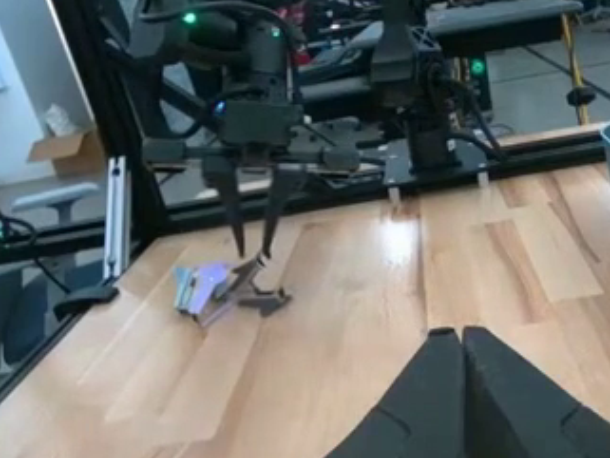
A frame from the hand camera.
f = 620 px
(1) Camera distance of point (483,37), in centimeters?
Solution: 124.8 centimeters.
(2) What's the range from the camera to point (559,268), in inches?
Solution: 18.9 inches.
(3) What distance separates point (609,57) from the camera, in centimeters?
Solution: 403.0 centimeters.
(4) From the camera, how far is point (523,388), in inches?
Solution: 3.0 inches.
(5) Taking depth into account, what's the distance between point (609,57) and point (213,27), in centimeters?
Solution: 426.3 centimeters.
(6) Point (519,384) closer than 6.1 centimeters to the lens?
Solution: No.
